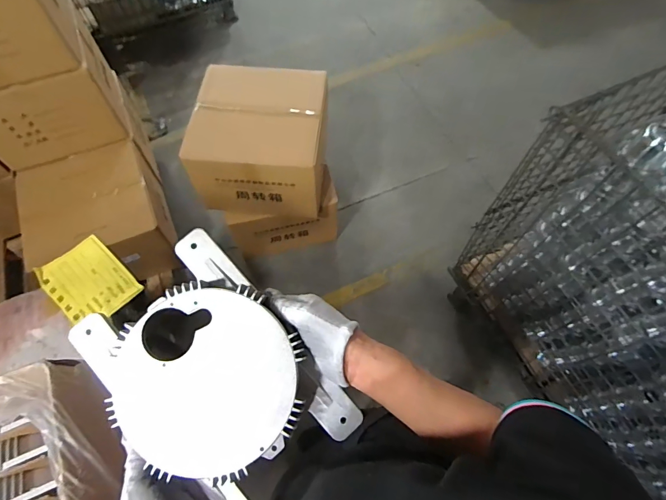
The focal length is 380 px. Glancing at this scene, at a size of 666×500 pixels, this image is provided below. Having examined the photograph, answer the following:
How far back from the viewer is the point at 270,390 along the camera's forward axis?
1.154 feet

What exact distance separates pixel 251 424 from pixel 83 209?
1.202 metres

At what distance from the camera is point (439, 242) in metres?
1.639

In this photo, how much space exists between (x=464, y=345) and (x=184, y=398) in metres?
1.275

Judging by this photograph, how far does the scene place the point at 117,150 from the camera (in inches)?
53.95

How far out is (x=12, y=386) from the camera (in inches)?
17.69

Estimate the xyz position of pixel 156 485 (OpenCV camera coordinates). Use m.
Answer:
(-0.160, 0.214, 0.330)

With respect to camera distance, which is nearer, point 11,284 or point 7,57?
point 7,57

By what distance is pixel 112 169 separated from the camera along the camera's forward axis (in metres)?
1.294

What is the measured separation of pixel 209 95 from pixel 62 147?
0.581 m

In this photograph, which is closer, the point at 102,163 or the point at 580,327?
the point at 580,327

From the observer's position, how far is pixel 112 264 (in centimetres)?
84.9

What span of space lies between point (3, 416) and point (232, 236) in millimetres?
1013

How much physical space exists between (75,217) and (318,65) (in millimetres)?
1802

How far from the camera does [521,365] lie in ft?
4.219

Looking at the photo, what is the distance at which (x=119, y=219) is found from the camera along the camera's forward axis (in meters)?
1.237

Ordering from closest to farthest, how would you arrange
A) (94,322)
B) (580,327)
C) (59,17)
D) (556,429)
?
(556,429) → (94,322) → (580,327) → (59,17)

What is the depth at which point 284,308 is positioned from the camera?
37.9cm

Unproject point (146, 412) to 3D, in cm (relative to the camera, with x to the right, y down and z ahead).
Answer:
(-17.7, 15.5, 34.7)

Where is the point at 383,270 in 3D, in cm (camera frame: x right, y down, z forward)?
(21.2, 8.8, 158.7)

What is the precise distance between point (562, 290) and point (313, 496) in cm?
101.5

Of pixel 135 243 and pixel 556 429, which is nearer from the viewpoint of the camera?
pixel 556 429

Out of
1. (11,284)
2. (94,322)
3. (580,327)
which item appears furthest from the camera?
(11,284)
